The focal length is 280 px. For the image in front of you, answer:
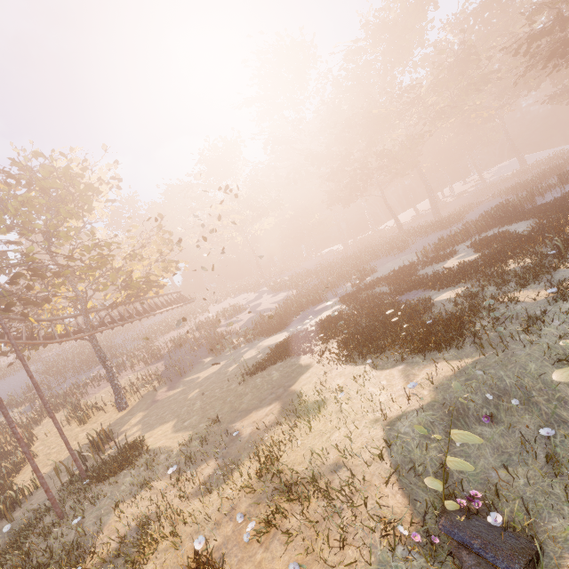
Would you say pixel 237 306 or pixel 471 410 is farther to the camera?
pixel 237 306

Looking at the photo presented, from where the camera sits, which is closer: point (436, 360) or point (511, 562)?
point (511, 562)

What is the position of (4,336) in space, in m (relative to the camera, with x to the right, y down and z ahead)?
(-18.29, 3.40, 18.61)

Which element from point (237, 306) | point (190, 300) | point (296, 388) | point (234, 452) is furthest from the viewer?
point (237, 306)

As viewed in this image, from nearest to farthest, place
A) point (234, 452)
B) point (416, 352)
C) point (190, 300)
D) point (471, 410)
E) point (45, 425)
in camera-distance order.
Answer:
1. point (471, 410)
2. point (416, 352)
3. point (234, 452)
4. point (45, 425)
5. point (190, 300)

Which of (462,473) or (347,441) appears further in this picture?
(347,441)

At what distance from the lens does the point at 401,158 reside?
44.5m

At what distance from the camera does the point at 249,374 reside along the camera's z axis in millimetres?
15539

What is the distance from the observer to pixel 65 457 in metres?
18.1

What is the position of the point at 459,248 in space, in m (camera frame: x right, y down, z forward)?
(13.32, -2.74, 21.69)

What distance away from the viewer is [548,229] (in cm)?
1432

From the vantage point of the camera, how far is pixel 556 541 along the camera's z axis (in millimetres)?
3930

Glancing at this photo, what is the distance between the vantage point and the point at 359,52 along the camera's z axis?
45.1 metres

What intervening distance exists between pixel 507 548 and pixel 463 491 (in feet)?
4.65

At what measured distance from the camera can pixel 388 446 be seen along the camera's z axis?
5.80 meters

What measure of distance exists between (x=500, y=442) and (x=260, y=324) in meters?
24.7

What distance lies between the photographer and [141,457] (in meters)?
12.1

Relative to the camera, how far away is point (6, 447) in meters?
21.7

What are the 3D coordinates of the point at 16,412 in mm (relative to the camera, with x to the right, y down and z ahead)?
(-28958, 13878, 30734)

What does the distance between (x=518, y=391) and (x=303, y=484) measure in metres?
5.06

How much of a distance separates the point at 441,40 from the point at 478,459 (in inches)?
3056

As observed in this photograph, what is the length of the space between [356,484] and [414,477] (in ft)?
3.98

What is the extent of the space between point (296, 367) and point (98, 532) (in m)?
8.81
